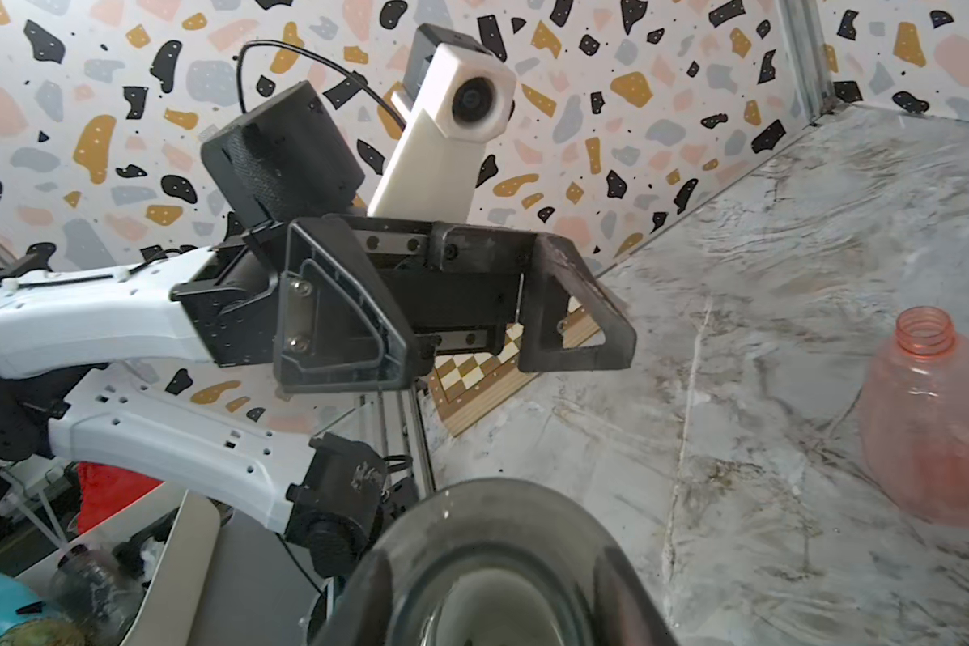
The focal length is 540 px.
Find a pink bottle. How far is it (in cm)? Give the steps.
Position in the image: (945, 425)
Edge pixels: (928, 307), (959, 526)
Size in the image = sqrt((959 - 928)^2 + (526 - 307)^2) = 221 px
Actual size: about 13.9 cm
Distance from the camera = focal length * actual size / size in the image = 540 * 13.9 / 221 = 34.0 cm
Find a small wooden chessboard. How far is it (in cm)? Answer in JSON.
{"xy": [475, 381], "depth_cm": 65.8}
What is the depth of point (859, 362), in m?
0.462
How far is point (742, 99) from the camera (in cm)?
80.3
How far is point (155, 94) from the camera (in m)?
0.628
